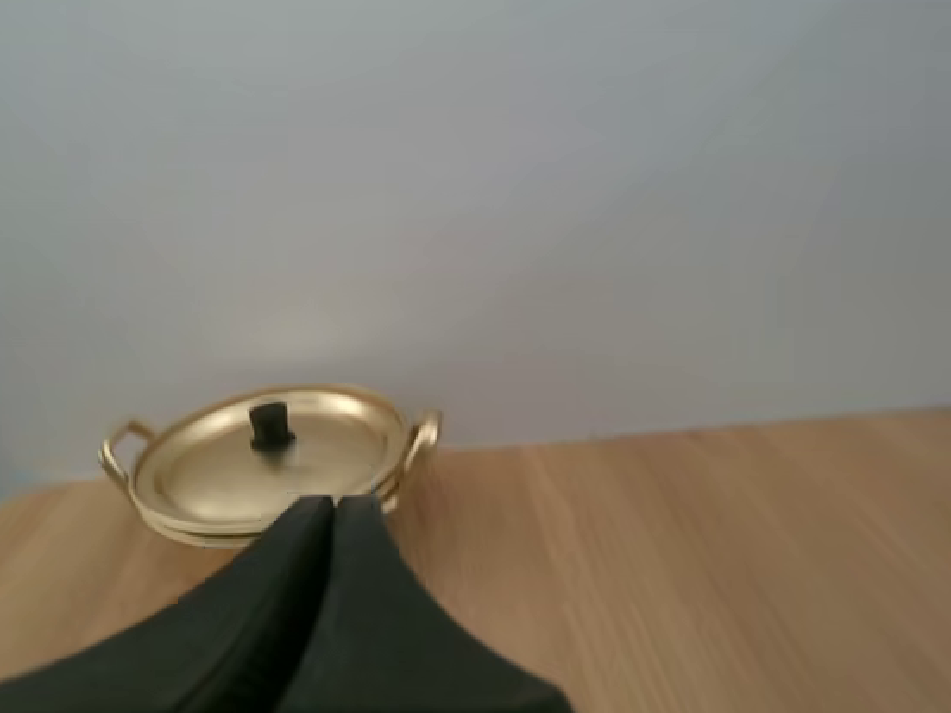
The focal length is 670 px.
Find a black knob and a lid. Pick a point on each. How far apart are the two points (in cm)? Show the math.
Black knob: at (273, 434), depth ≈ 43.2 cm
Lid: at (223, 472), depth ≈ 41.7 cm
Offset in the image plane ≈ 3.6 cm
Depth offset = 43.2 − 41.7 = 1.5 cm
Total distance = √(offset in the image plane² + depth offset²) = √(3.6² + 1.5²) = 3.9 cm
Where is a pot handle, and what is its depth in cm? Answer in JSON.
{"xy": [109, 460], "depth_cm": 43.9}
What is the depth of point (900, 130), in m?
0.44
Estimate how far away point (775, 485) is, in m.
0.47
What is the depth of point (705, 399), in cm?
51.4
